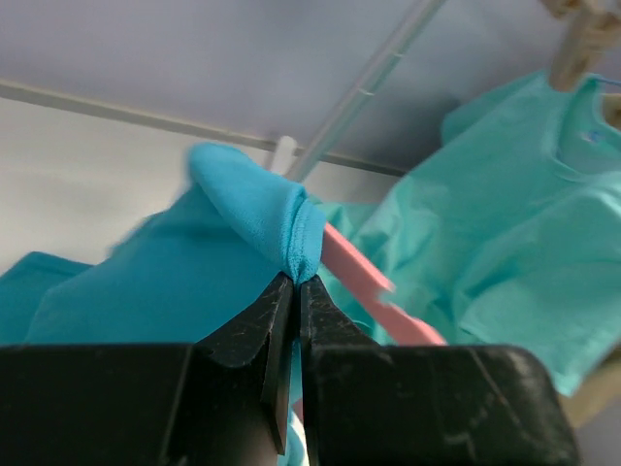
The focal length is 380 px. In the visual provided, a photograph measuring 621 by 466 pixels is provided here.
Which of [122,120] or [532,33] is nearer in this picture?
[122,120]

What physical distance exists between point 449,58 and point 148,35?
47.1 centimetres

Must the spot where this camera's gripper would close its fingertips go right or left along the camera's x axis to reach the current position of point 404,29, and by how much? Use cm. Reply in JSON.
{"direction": "right", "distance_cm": 8.9}

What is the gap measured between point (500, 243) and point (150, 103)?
52.8cm

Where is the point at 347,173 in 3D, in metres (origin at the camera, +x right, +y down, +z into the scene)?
(0.068, -0.128, 0.748)

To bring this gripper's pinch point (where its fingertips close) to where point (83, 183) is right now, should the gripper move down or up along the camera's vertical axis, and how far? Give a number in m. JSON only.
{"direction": "up", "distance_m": 0.083}

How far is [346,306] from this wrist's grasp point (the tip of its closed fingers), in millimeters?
362

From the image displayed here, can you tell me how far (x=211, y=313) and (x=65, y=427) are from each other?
5.35 inches

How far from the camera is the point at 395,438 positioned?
0.095 ft

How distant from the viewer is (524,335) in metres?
0.390

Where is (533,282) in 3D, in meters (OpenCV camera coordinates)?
(0.242, 0.048, 0.415)

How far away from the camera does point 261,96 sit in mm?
611

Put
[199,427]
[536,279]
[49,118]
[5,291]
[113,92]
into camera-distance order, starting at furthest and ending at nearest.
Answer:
1. [113,92]
2. [49,118]
3. [536,279]
4. [5,291]
5. [199,427]

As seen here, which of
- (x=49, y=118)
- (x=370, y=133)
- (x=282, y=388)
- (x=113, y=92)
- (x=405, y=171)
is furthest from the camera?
(x=405, y=171)

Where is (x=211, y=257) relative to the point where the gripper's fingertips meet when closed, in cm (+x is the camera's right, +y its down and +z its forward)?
(-4.1, -0.7, 2.6)

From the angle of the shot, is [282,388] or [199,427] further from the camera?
[282,388]

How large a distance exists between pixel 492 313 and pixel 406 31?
31.1 cm

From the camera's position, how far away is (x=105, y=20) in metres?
0.458

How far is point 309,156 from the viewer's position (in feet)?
1.516

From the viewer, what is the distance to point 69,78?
50.4 cm

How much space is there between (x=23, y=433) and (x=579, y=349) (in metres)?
0.422

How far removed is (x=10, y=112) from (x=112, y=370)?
1.905ft

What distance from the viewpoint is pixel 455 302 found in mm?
492

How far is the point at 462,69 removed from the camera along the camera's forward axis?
26.25 inches

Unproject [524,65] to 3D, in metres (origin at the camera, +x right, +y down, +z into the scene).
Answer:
(0.390, -0.319, 0.693)

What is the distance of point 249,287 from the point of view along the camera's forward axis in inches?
6.34

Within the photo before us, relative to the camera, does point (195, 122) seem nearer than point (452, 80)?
Yes
